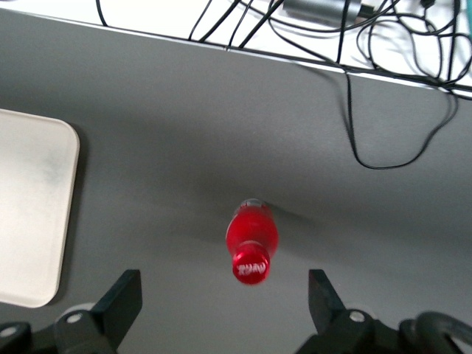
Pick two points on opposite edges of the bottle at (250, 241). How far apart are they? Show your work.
True size ~ 4.8 cm
Endpoints: (227, 247), (277, 235)
Size in pixels = sqrt((277 - 227)**2 + (247 - 235)**2) = 51 px
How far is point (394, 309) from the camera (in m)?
0.382
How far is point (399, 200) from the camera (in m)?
0.376
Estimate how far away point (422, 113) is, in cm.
37.0
